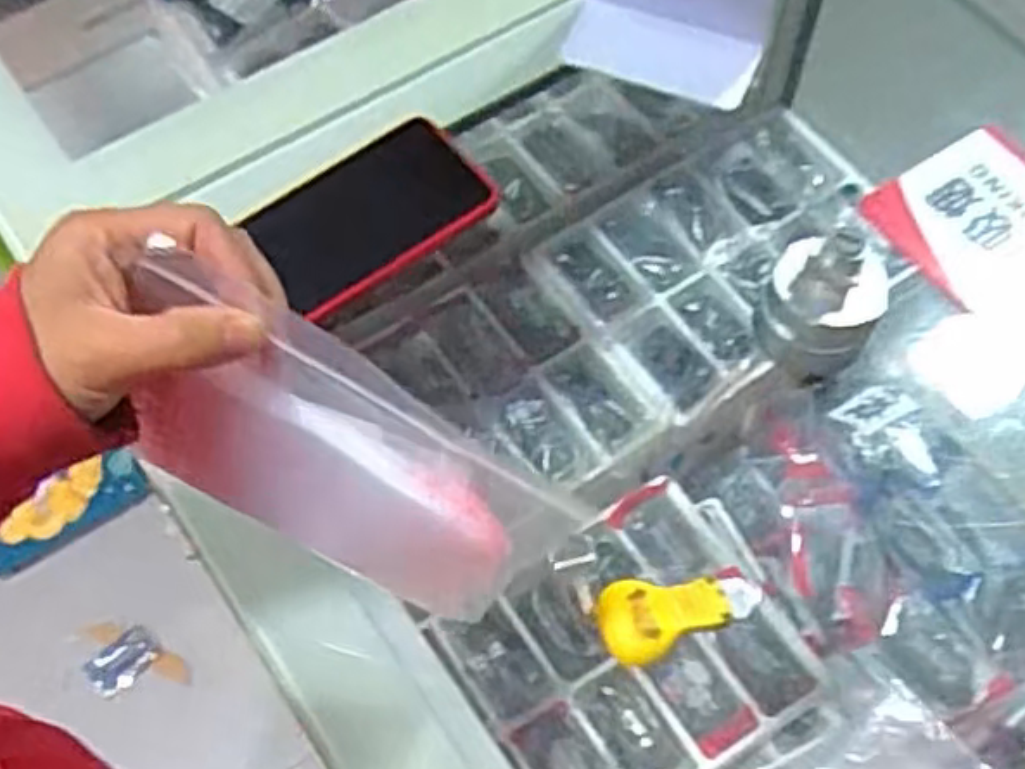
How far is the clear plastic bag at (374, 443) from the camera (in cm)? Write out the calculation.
Endpoints: (129, 275), (587, 526)
Real span: about 18.3 cm
Apparent span = sqrt((587 - 129)^2 + (526 - 275)^2) = 522 px
Focal length: about 1070 px
Depth = focal length * real span / apparent span = 1070 * 18.3 / 522 = 37.5 cm
